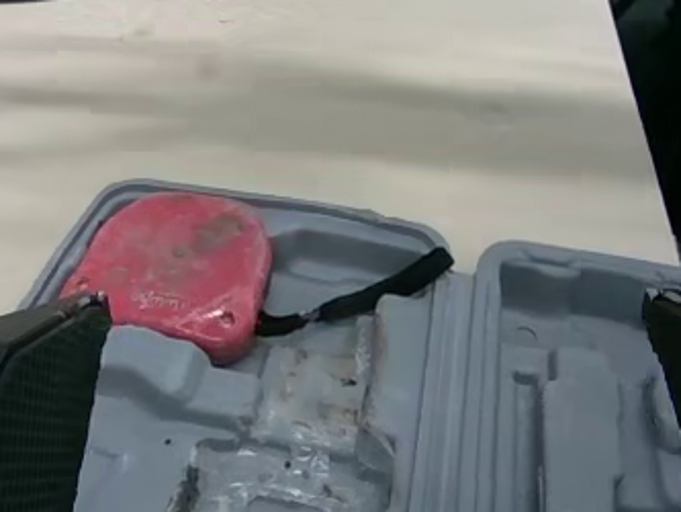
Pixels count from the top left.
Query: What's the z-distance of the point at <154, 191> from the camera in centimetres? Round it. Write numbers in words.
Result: twenty-eight centimetres
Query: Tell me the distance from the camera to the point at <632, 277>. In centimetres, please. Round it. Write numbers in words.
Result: twenty-six centimetres
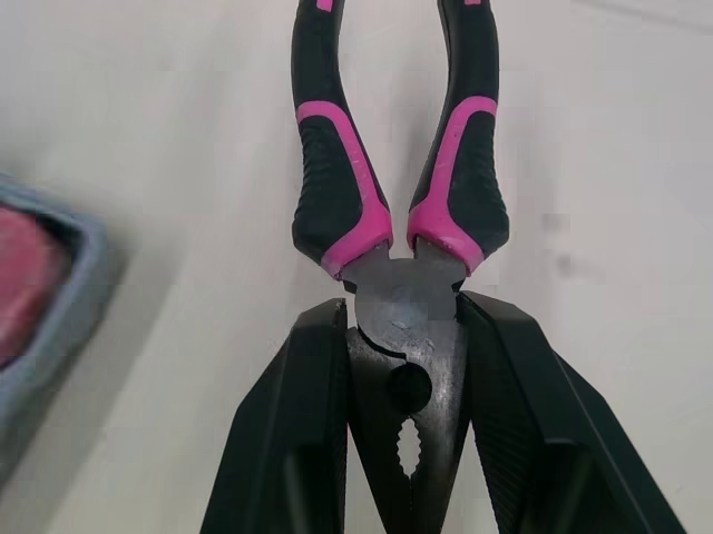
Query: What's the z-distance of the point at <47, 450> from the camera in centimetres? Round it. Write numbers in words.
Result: thirteen centimetres
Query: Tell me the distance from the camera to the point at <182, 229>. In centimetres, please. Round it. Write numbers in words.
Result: seventeen centimetres
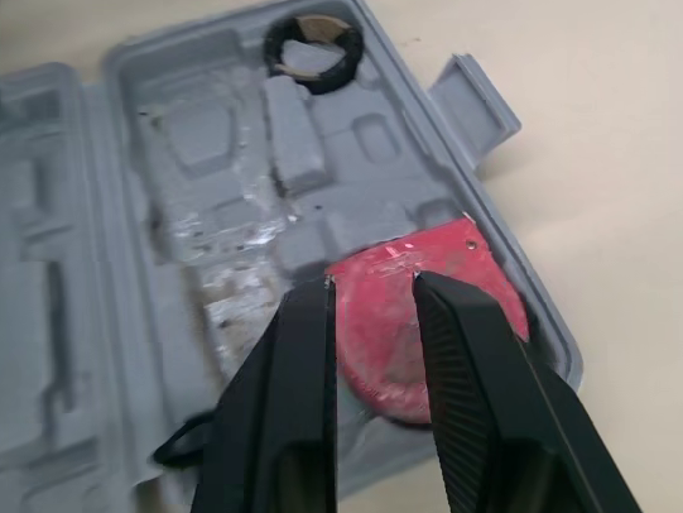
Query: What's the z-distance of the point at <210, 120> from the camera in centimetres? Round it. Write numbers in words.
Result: twenty-two centimetres
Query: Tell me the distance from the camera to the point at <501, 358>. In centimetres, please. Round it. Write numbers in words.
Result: seven centimetres
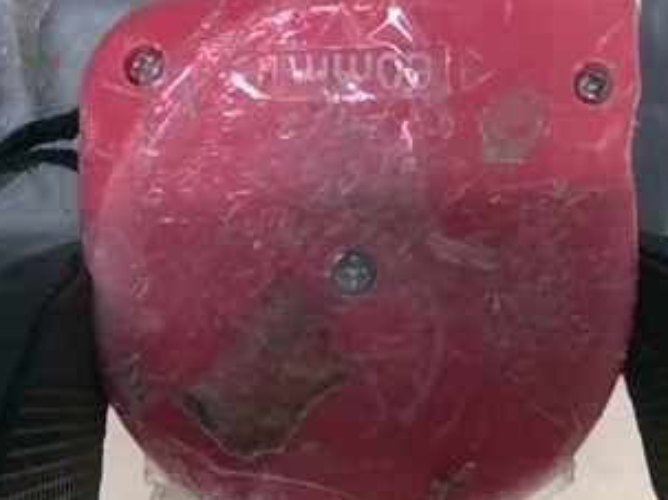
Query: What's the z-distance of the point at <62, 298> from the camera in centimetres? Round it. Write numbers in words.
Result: eight centimetres
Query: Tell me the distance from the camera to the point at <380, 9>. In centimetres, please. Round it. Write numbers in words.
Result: nine centimetres
